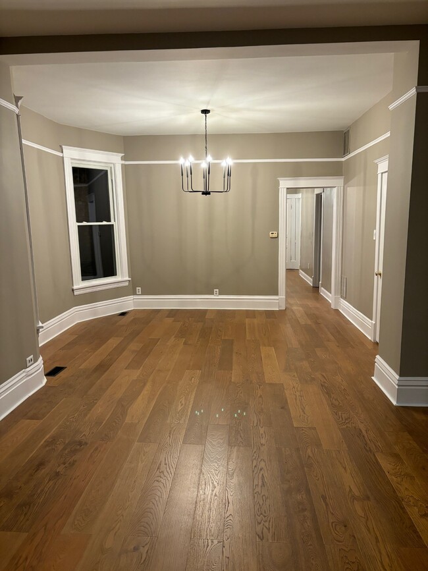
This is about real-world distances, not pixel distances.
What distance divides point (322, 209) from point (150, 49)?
17.6ft

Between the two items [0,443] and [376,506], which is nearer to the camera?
[376,506]

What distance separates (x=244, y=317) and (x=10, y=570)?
180 inches

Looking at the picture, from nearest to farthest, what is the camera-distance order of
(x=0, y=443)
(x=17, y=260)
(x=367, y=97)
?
(x=0, y=443) → (x=17, y=260) → (x=367, y=97)

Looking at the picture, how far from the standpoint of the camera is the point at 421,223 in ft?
9.55

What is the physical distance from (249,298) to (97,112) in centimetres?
355

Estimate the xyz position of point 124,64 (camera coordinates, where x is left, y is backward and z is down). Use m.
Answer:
(0.76, -3.26, -1.86)

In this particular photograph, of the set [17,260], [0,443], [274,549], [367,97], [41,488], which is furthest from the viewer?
[367,97]

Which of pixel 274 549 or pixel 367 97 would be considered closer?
pixel 274 549

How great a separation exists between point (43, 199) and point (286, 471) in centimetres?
429

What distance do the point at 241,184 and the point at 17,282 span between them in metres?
3.97

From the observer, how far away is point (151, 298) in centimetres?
663

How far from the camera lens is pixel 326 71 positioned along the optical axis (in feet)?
11.3

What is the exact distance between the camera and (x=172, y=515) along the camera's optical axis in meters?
2.02

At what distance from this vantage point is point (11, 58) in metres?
2.91

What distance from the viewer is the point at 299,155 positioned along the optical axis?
6.07 metres

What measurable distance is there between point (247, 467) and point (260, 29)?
2959 mm

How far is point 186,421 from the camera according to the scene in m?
2.96

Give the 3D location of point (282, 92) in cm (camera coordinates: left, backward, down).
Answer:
(-72, -403, -201)

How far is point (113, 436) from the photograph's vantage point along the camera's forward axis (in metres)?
2.77

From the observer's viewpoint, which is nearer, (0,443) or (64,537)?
(64,537)

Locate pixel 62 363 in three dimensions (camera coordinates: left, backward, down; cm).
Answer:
(165, -423, 85)

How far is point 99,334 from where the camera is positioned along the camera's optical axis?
17.3ft
